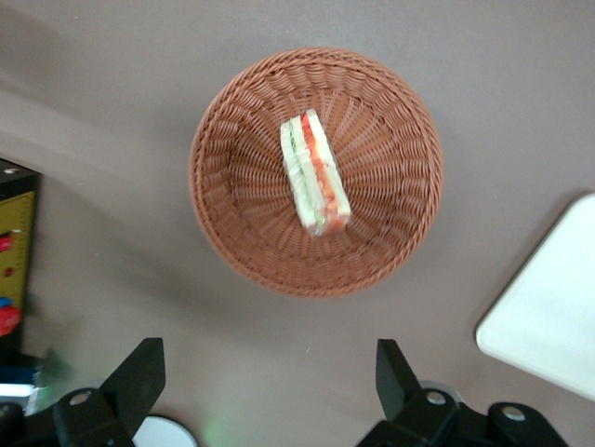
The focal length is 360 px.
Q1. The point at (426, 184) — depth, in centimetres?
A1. 41.8

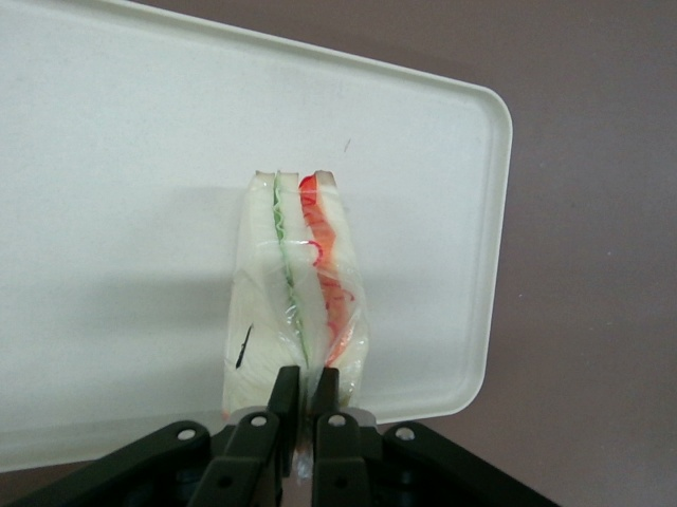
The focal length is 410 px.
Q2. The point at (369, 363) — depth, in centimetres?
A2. 32.2

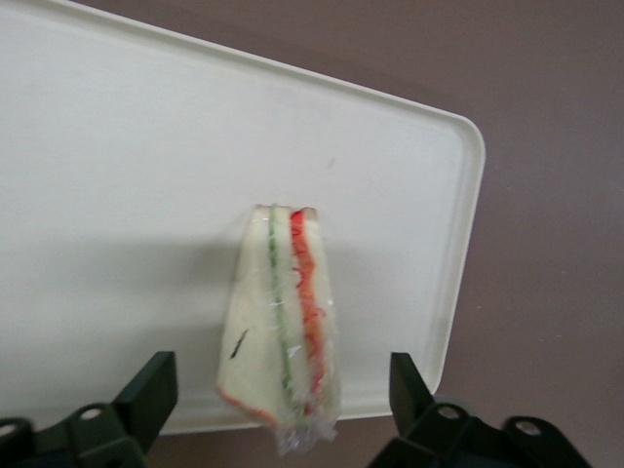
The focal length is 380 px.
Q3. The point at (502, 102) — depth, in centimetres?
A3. 34.7

